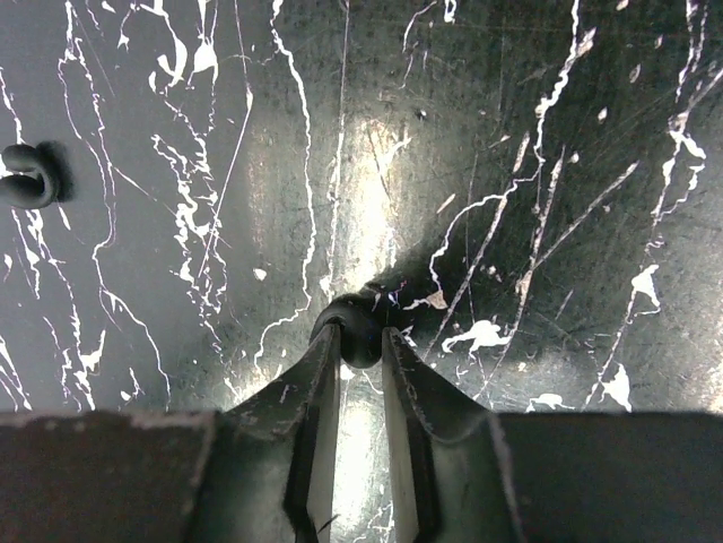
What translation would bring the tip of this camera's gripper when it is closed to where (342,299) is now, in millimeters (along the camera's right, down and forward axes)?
(-6, -11, 6)

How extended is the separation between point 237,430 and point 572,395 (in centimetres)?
12.5

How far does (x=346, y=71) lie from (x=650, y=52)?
0.075 meters

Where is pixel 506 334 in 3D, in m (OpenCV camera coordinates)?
(0.044, 0.018, 0.138)

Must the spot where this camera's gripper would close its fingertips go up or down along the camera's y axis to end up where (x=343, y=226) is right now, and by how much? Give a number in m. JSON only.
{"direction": "up", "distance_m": 0.035}

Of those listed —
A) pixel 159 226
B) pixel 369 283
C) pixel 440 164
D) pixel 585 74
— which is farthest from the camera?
pixel 159 226

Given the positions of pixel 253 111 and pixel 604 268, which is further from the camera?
pixel 253 111

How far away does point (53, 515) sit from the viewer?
0.030m

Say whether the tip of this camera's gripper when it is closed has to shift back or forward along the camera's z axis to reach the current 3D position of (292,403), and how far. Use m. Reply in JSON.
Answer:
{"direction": "back", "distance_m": 0.067}

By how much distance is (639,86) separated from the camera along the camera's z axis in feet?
0.334

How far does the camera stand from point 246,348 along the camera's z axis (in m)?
0.183

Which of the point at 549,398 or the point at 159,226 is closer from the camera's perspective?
the point at 549,398

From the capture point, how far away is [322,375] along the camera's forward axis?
0.100m

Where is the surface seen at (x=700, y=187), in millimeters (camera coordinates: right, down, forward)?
(80, -21, 105)

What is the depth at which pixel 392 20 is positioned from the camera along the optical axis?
0.116 meters

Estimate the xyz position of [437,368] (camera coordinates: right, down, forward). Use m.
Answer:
(0.025, 0.031, 0.152)

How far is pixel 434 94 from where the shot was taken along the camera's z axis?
11.9cm

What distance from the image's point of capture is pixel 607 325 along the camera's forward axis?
0.125 metres

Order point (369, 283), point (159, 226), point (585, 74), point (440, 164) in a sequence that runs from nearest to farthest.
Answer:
1. point (585, 74)
2. point (440, 164)
3. point (369, 283)
4. point (159, 226)

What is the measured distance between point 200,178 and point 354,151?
0.061 meters

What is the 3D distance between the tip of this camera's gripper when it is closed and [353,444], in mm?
58

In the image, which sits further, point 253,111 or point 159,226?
point 159,226

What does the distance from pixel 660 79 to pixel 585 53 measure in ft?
0.057

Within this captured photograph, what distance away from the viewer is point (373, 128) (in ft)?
0.423

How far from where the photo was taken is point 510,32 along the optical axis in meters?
0.107

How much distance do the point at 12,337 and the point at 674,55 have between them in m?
0.323

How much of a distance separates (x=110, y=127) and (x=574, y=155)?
0.529 ft
